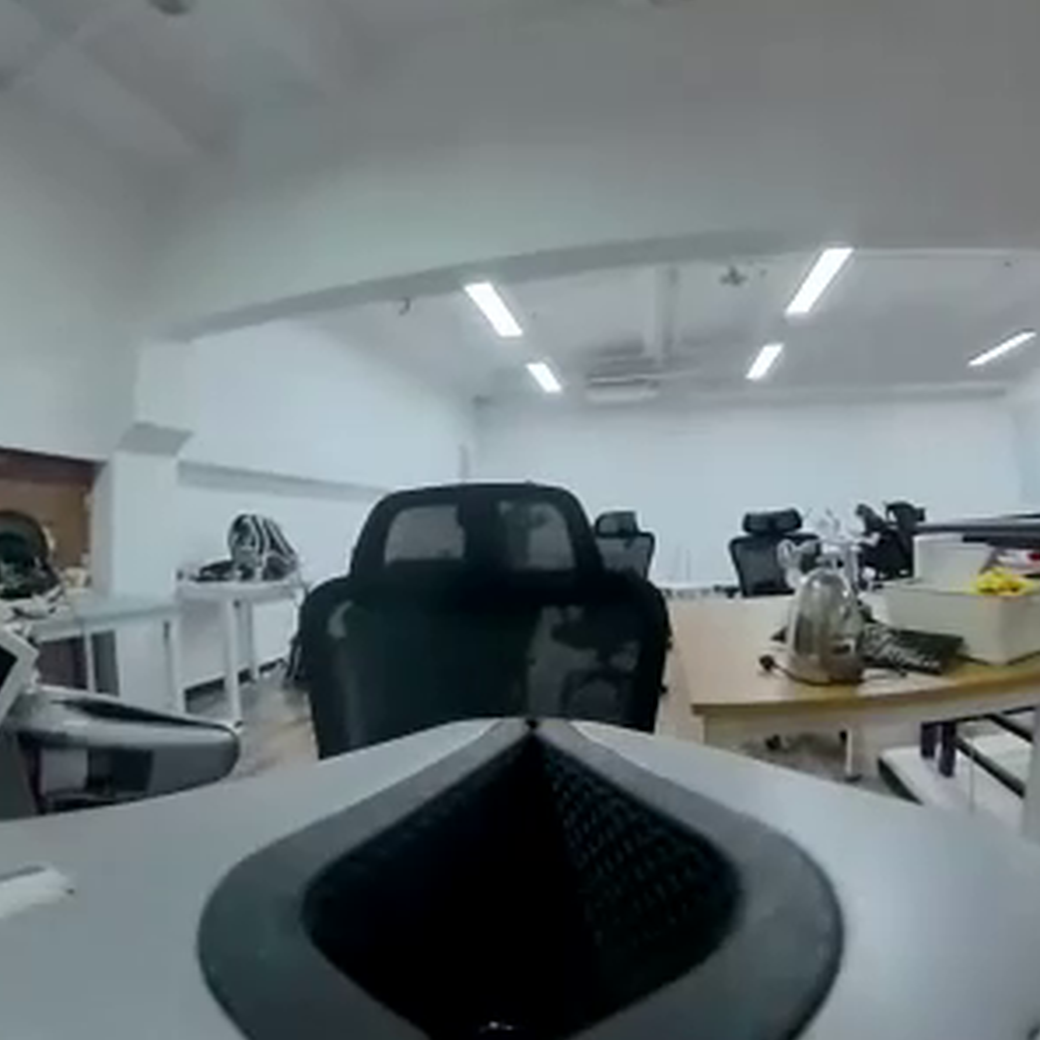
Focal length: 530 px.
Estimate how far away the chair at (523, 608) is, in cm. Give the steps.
True size ~ 51.2 cm
Edges: (303, 626), (663, 598)
Size in pixels = sqrt((663 - 303)**2 + (626 - 598)**2) = 361 px
Distance from the camera = focal length * true size / size in pixels = 530 * 51.2 / 361 = 75.2 cm
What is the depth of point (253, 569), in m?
2.95
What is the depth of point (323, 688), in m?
0.68
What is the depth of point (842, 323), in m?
5.08
